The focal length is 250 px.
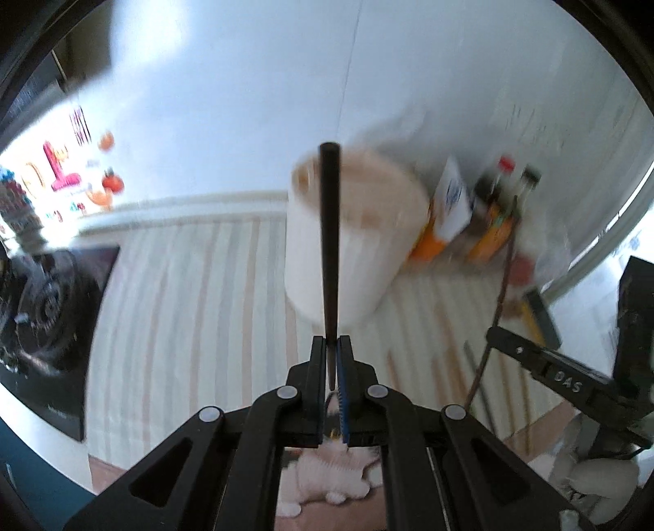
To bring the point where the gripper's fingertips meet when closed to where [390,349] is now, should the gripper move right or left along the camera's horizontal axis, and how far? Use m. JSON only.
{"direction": "right", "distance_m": 0.099}

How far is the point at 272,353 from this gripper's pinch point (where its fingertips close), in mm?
239

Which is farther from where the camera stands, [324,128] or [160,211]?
[160,211]

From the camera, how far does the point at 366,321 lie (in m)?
0.397

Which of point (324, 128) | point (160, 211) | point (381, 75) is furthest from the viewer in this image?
point (160, 211)

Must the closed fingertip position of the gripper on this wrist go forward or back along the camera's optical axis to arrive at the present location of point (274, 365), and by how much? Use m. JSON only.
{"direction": "forward", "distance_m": 0.203}

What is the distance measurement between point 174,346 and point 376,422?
1.178 ft

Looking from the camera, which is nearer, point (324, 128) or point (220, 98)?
point (220, 98)

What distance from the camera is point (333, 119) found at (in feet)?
1.022

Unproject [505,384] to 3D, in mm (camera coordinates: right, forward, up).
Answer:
(376, 402, -232)

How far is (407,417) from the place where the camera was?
0.206ft

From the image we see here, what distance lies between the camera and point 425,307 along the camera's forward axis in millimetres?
432

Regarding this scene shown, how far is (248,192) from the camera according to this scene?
413 millimetres

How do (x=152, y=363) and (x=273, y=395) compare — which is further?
(x=152, y=363)

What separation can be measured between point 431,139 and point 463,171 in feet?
0.342

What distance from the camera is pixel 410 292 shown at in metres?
0.443

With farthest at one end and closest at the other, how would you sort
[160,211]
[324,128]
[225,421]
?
[160,211] → [324,128] → [225,421]

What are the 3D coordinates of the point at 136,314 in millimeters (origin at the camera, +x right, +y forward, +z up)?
(-325, 327, -63)

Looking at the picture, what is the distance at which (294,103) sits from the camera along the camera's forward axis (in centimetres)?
28.3

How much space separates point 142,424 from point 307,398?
36.1 centimetres

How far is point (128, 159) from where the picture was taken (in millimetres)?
293

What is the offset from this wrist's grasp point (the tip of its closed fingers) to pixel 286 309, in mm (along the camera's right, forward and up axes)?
(-66, 251, -15)

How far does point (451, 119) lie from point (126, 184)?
58.2 cm

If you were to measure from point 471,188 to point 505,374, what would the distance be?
39.8 cm

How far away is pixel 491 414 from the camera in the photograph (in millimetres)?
368

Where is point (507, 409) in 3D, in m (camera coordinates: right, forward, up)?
(0.380, 0.377, -0.282)

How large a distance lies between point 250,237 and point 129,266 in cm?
25.5
